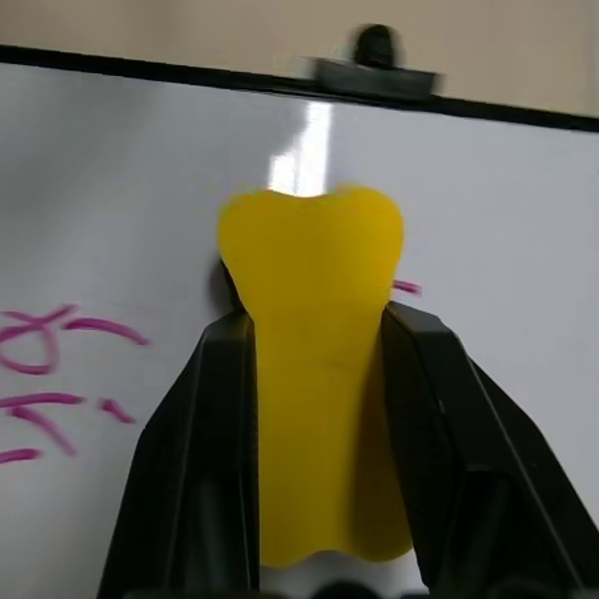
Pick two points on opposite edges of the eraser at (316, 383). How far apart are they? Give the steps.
True size ≈ 6.0 cm
Opposite edges: (308, 196), (324, 550)
Size in pixels = √((324 − 308)² + (550 − 196)²) = 354 px
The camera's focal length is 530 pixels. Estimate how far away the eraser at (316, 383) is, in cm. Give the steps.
Distance from the camera = focal length × true size ÷ size in pixels = 530 × 6.0 ÷ 354 = 9.0 cm
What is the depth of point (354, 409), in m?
0.09
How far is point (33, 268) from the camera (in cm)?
11.0
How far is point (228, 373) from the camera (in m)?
0.08
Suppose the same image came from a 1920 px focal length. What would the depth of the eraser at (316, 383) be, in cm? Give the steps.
Distance from the camera = focal length × true size ÷ size in pixels = 1920 × 6.0 ÷ 354 = 32.5 cm
